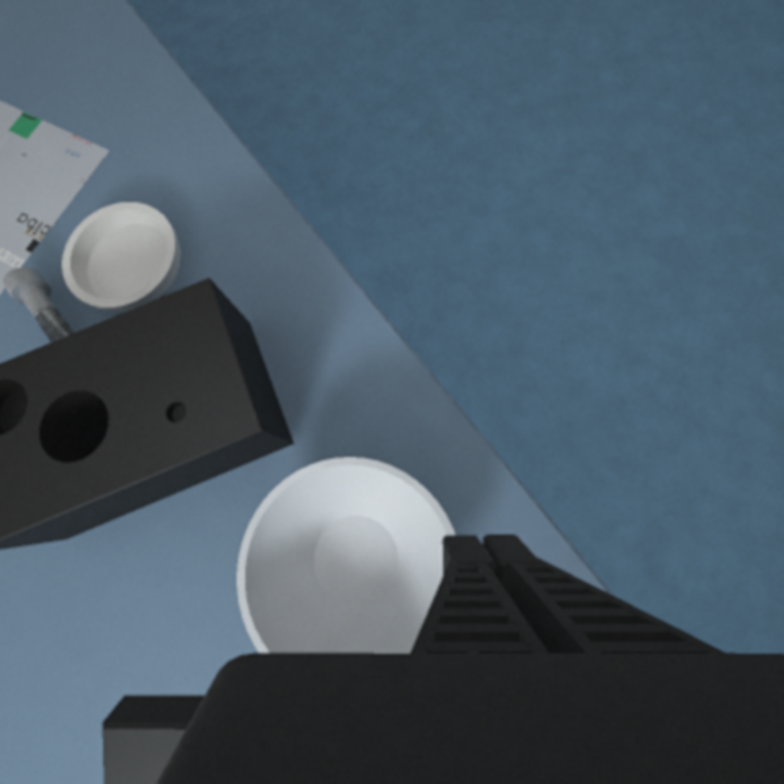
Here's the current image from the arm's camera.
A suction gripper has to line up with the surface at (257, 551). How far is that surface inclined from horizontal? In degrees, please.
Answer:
61
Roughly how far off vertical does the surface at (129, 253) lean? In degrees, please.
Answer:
90
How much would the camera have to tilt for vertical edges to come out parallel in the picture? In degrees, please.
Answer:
77
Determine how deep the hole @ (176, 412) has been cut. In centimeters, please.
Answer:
0.5
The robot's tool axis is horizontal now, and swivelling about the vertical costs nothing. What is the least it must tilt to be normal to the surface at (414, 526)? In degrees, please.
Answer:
38
